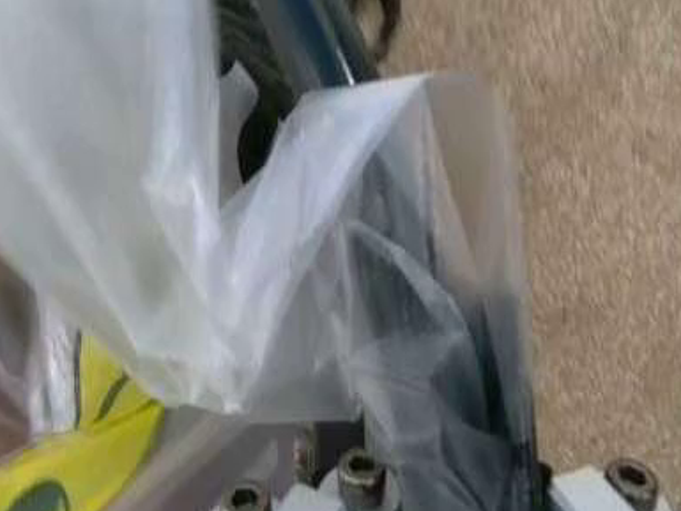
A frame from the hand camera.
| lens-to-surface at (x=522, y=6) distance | 39.4 cm |
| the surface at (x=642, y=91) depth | 35.6 cm |
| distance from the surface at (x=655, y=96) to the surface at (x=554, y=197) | 7.3 cm |
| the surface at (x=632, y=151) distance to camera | 35.1 cm |
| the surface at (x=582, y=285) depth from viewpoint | 34.5 cm |
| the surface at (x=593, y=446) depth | 32.3 cm |
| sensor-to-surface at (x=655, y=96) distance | 35.3 cm |
